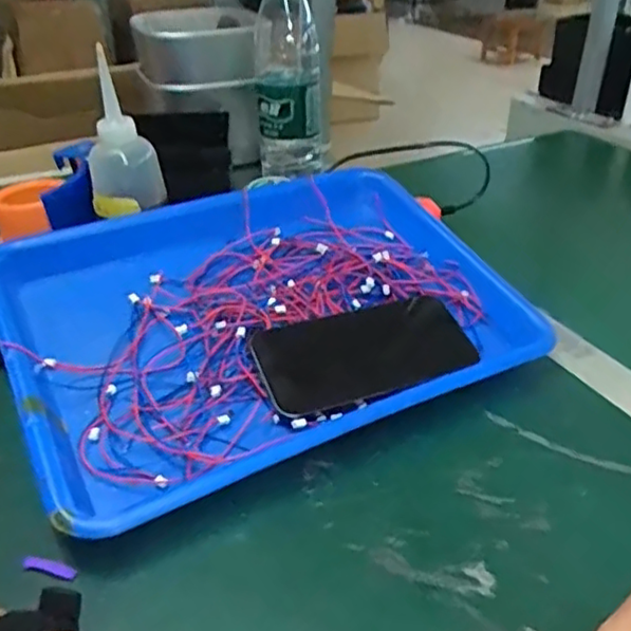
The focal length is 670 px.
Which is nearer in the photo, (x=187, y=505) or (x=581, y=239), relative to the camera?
(x=187, y=505)

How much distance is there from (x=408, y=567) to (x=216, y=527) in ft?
0.32

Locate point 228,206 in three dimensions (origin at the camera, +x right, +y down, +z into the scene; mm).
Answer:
(-68, -85, 527)

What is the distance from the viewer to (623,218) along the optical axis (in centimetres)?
98.3

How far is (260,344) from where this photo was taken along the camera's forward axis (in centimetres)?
44.3

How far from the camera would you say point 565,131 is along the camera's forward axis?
918 millimetres

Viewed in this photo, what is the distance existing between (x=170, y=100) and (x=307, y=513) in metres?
0.47

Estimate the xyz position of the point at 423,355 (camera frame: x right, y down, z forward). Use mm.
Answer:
(75, 28, 464)

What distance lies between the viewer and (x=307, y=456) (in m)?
0.37

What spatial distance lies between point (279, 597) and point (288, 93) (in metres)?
0.49

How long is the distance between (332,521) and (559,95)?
0.83 metres

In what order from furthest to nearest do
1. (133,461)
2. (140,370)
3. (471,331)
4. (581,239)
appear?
(581,239) → (471,331) → (140,370) → (133,461)

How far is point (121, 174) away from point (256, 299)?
17.8cm

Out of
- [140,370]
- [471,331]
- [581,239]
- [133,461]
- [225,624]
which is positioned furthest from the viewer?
[581,239]

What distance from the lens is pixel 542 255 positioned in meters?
1.03

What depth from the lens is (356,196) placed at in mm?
566

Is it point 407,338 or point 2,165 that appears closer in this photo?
point 407,338

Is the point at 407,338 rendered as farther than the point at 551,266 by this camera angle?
No

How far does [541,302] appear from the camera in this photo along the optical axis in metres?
1.07

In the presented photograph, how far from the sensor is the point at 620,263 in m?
1.02

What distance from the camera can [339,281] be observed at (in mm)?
496

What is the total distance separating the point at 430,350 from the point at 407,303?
3.8 centimetres

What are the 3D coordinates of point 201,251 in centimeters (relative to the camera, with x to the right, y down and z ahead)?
(-8.6, -4.9, 50.9)
